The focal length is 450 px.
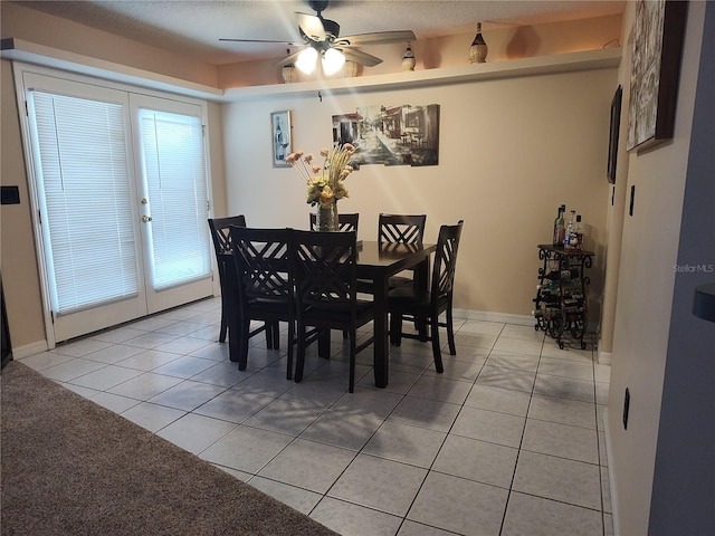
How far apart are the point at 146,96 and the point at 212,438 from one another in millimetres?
3425

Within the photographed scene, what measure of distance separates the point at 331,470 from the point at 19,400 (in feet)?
6.68

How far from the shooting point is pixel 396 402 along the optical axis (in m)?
2.65

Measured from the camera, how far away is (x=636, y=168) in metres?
1.88

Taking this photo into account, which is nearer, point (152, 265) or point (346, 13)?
point (346, 13)

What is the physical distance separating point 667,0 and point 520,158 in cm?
294

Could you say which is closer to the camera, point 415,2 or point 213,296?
point 415,2

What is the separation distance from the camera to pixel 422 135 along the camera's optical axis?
14.0ft

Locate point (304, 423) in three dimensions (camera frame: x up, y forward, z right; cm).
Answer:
(-84, 243, -28)

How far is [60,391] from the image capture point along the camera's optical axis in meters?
2.85

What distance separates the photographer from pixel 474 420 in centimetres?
245

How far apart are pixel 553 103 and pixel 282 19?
233 cm

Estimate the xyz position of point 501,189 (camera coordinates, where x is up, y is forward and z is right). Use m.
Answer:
(0.71, 4.08, 1.29)

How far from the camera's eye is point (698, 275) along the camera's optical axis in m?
0.93

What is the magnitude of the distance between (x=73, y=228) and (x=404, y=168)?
294cm

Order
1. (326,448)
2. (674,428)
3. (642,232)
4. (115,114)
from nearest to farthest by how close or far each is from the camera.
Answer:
(674,428) → (642,232) → (326,448) → (115,114)

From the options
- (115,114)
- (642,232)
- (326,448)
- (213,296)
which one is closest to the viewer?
(642,232)

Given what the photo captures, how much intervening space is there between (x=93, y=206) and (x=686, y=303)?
419 cm

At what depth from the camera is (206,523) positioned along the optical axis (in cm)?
172

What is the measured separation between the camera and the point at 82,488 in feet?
6.34

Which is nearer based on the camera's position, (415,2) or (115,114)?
(415,2)

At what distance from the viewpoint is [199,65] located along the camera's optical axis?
495 cm

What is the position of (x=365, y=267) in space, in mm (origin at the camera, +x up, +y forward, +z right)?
(3, 2725, 50)
